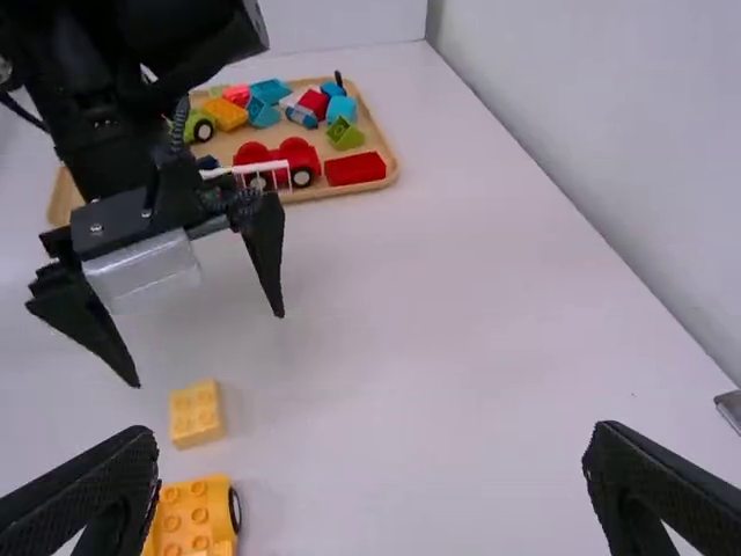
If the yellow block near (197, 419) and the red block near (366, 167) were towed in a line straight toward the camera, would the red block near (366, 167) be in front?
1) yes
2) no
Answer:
2
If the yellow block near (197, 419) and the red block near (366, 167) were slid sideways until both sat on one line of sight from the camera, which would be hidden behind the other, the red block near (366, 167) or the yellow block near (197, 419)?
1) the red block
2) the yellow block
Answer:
1
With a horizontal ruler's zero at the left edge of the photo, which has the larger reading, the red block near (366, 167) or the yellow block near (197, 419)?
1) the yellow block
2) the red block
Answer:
2
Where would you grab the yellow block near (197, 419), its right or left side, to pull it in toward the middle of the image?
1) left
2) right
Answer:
2
